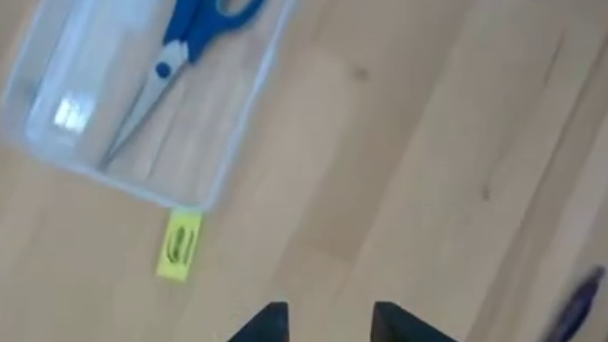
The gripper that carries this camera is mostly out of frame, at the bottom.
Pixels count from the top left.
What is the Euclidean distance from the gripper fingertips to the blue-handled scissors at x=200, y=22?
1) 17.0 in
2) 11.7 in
2
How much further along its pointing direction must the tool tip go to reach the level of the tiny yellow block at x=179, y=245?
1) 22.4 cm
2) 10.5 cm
1
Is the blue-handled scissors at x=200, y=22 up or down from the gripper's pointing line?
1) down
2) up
2
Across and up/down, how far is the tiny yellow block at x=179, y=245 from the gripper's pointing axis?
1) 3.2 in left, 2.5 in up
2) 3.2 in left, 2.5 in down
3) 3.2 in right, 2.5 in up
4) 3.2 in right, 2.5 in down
2
